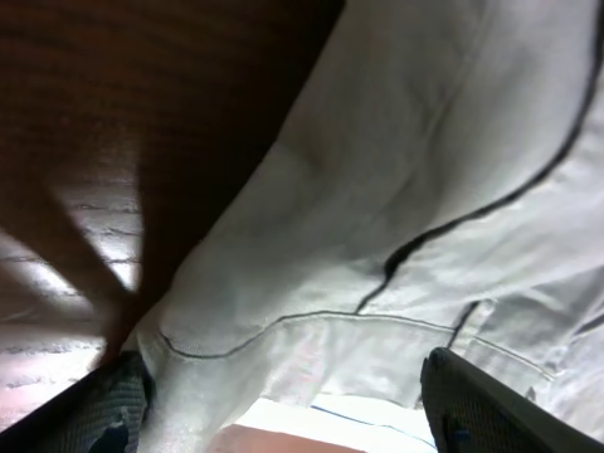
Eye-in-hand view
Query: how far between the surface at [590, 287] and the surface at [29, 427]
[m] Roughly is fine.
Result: Approx. 0.21 m
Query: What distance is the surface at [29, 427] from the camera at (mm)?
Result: Approx. 60 mm
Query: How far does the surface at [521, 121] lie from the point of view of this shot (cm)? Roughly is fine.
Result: Approx. 8 cm
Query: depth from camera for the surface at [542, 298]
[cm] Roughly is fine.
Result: Approx. 17 cm
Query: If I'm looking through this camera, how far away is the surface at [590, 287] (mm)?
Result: Approx. 181 mm
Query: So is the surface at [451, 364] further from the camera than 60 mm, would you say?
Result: Yes
